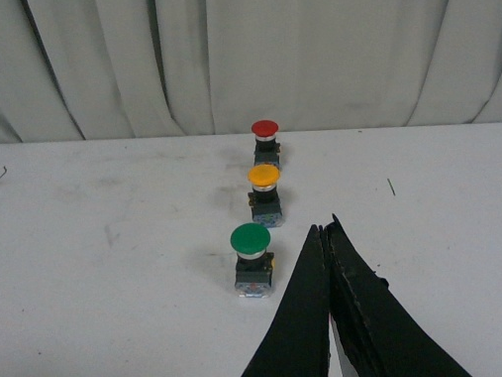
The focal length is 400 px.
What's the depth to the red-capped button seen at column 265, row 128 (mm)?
551 millimetres.
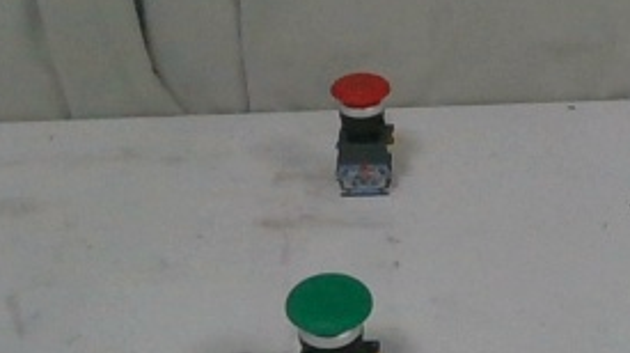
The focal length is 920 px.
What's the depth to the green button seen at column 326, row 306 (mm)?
400 millimetres.
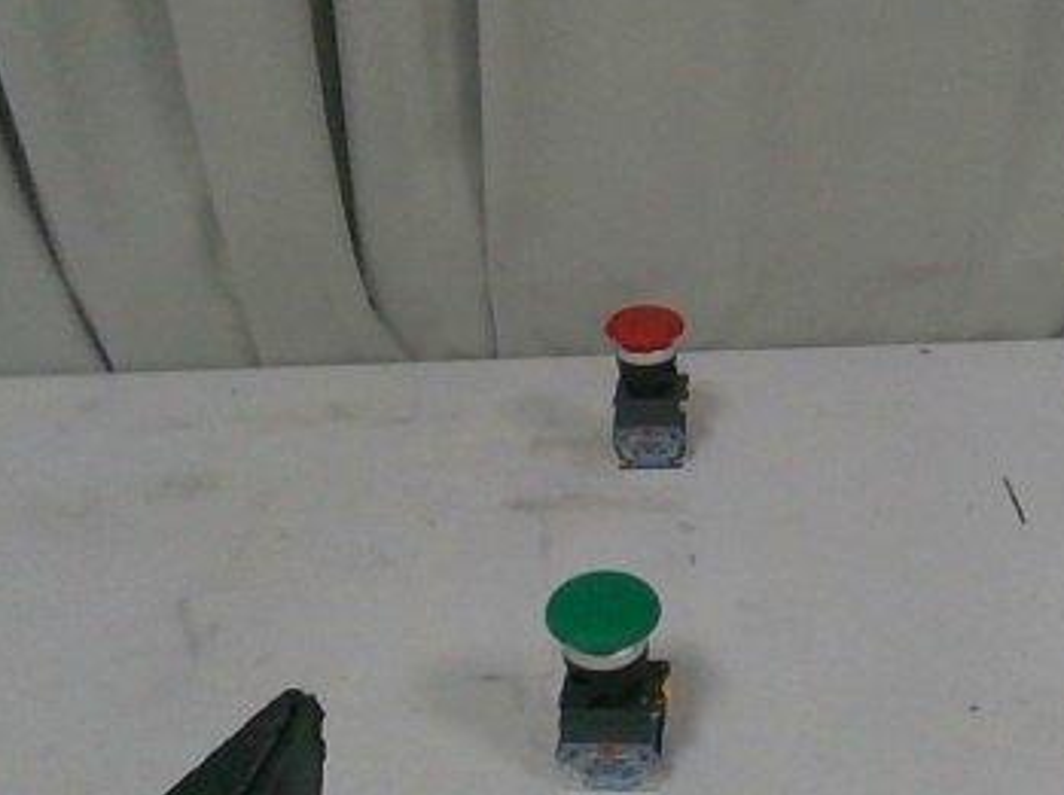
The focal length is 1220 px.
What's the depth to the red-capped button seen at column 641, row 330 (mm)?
579 millimetres.
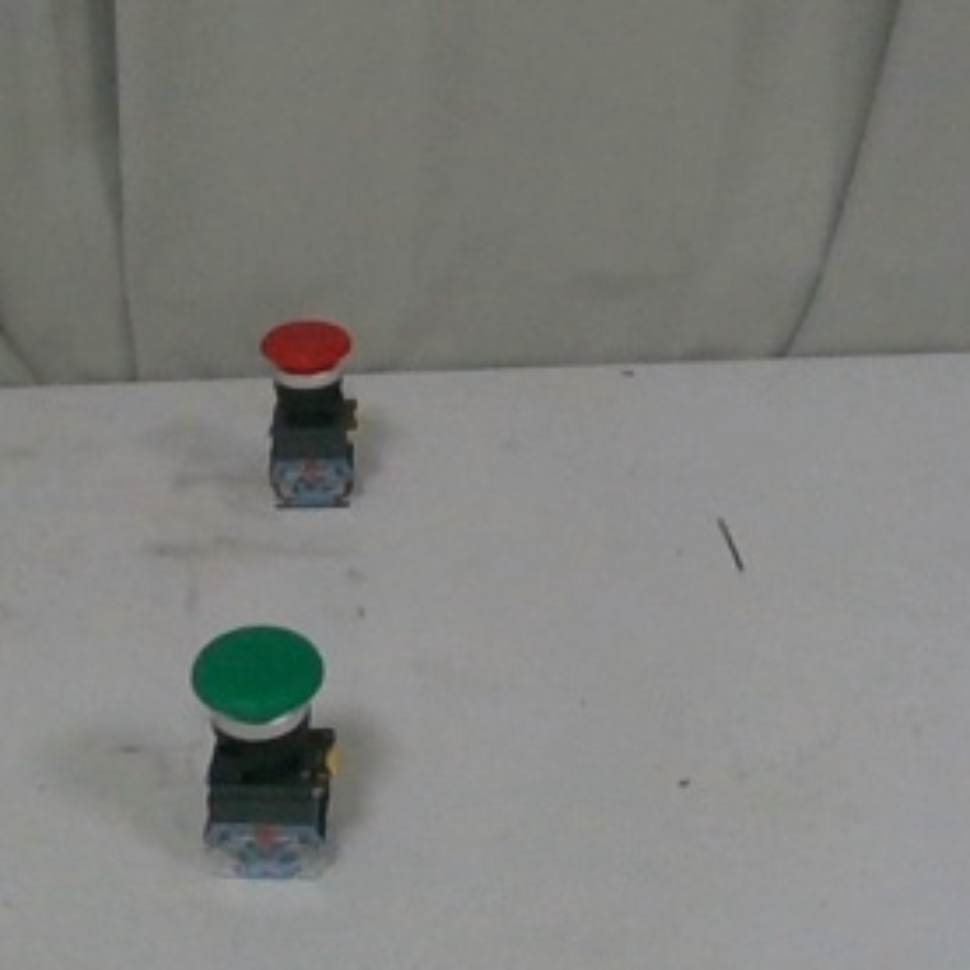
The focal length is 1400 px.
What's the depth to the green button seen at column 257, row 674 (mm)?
401 millimetres.
